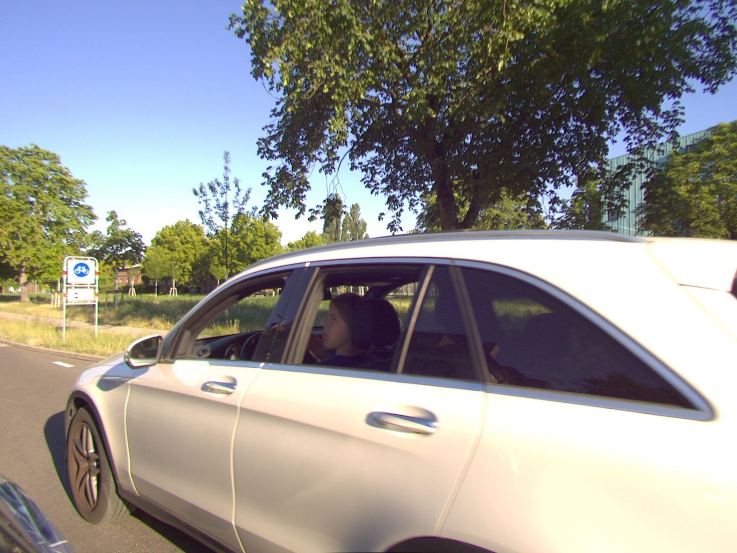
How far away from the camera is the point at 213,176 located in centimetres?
1666

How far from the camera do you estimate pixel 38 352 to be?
10633mm

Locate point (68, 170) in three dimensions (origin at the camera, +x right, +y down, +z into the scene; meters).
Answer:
(-24.45, -8.44, 38.44)

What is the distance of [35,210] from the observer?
37.0m

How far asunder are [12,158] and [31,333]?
3013 centimetres

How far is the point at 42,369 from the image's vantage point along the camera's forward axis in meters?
8.36

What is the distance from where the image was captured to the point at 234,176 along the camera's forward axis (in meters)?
16.9

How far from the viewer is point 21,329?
1586cm

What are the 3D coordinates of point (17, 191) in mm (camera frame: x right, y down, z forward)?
(-25407, -5963, 34222)

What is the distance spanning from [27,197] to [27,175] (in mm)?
1754

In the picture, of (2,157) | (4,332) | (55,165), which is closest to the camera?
(4,332)

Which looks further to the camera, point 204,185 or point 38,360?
point 204,185

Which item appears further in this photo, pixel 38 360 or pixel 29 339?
pixel 29 339

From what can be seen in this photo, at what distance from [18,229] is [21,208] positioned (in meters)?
3.86

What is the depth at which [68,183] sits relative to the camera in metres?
37.4

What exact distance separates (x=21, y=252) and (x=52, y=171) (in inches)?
303

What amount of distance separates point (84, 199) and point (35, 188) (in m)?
3.21

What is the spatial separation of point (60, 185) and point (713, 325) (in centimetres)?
4330

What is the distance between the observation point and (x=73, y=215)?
128 ft

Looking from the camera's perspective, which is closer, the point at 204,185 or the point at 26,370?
the point at 26,370

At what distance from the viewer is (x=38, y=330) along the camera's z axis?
14.8 m

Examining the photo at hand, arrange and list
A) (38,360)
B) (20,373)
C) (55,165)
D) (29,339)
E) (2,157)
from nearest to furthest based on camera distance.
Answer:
(20,373) → (38,360) → (29,339) → (2,157) → (55,165)

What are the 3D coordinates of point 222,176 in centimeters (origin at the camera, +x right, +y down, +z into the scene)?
(-516, -342, 1645)
